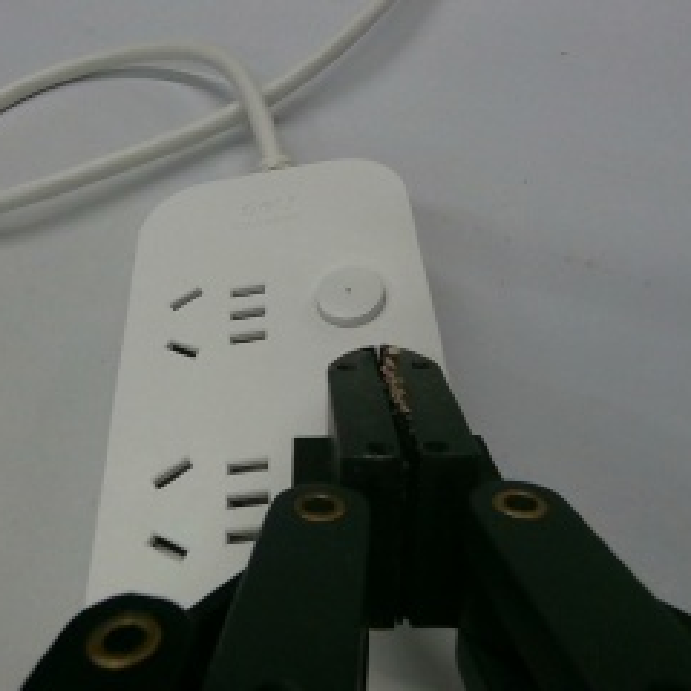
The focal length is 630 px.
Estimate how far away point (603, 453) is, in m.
0.14
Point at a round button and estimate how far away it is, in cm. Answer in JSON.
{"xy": [352, 295], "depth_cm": 13.0}
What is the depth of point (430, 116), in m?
0.21
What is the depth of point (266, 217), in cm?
15.0
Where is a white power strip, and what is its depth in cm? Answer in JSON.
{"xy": [266, 332], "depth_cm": 13.1}
